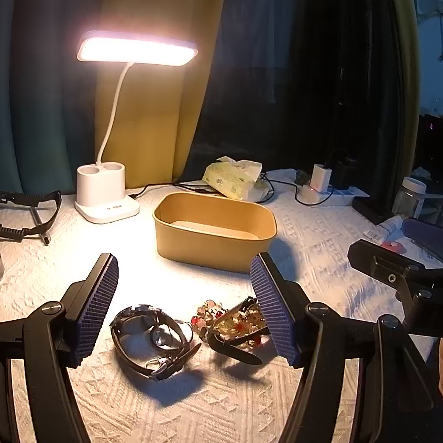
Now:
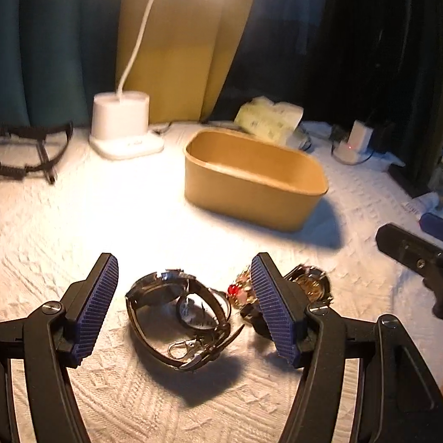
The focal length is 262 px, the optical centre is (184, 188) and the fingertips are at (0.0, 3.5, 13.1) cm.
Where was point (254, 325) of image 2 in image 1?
[213, 345]
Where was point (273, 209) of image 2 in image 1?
[233, 255]
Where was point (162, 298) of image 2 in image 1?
[138, 328]
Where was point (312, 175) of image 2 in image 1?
[267, 223]
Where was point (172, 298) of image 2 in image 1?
[146, 328]
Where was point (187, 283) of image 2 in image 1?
[156, 315]
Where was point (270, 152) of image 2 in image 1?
[231, 207]
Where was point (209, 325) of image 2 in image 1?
[176, 346]
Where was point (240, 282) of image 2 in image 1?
[199, 313]
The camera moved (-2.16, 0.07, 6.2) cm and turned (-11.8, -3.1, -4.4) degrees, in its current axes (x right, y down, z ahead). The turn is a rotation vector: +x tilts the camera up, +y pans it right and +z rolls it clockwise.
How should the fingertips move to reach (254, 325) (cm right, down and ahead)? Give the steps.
Same point in image 1: (213, 345)
Lens distortion: too large to triangulate
Estimated depth ≈ 15.3 cm
Right of the camera ≈ 4.7 cm
Down from the camera ≈ 9.2 cm
Offset = (right, down, depth) - fingertips = (4.7, 9.2, 15.3) - (0.0, 3.5, 13.1) = (4.7, 5.7, 2.2) cm
Between the fingers? no
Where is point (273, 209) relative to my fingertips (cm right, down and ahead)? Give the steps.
Same point in image 1: (233, 255)
Lens distortion: too large to triangulate
Estimated depth ≈ 25.1 cm
Right of the camera ≈ 8.9 cm
Down from the camera ≈ 2.1 cm
Offset = (right, down, depth) - fingertips = (8.9, 2.1, 25.1) - (0.0, 3.5, 13.1) = (8.9, -1.4, 12.0) cm
Between the fingers? no
